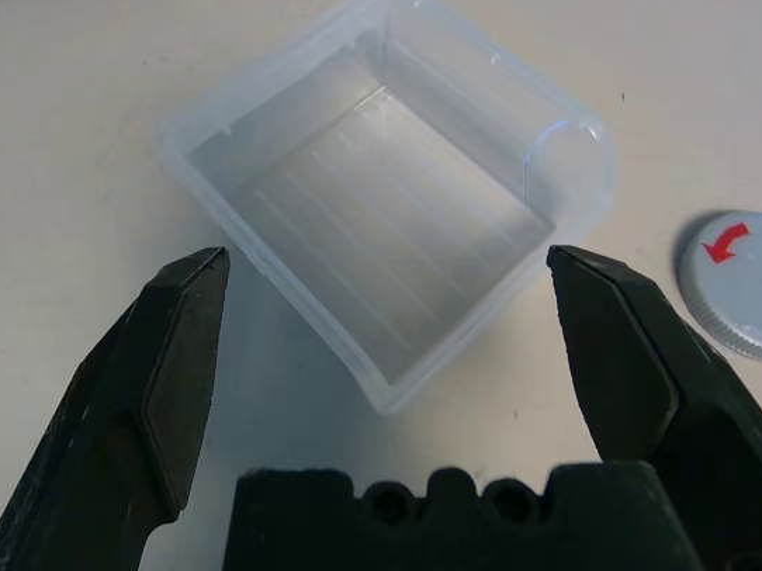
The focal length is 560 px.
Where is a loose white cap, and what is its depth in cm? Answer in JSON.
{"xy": [747, 284], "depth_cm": 17.2}
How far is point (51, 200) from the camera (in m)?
0.218
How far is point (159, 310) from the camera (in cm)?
9.7
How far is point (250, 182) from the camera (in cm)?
21.5
